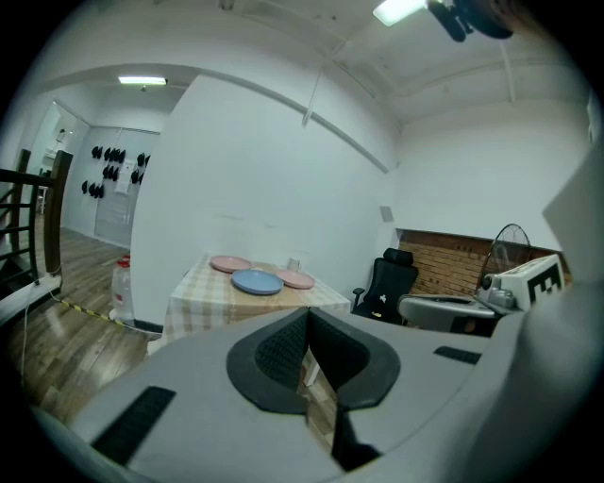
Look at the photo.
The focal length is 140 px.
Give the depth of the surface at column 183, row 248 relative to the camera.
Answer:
0.79 metres
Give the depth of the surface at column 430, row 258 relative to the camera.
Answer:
1.32 metres
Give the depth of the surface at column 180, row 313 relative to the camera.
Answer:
0.35 metres
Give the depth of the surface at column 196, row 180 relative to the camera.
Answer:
0.78 metres
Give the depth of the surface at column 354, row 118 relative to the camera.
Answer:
1.24 metres
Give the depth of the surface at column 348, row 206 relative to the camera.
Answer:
1.41 metres
